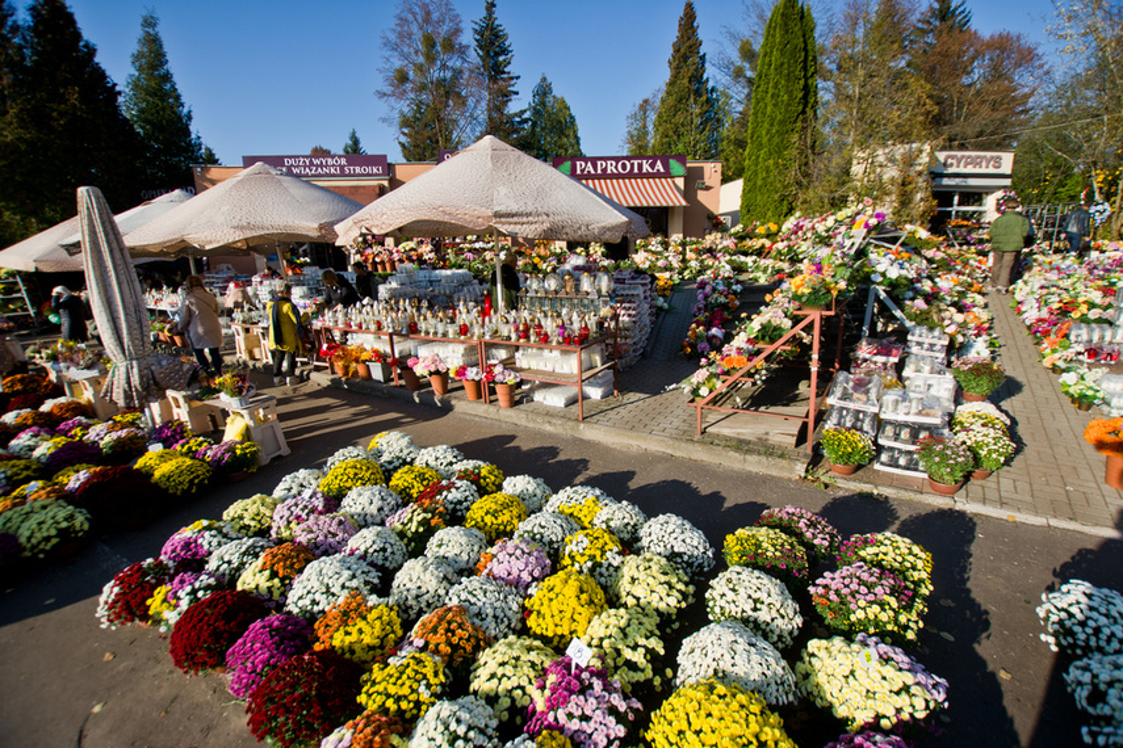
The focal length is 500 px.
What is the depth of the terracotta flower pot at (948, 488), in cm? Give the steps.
Edges: (928, 482), (964, 483)
Real span ≈ 30.8 cm
Span in the image = sqrt((964 - 928)^2 + (483 - 482)^2) = 36 px
Depth = focal length * real span / span in the image = 500 * 30.8 / 36 = 427.8 cm
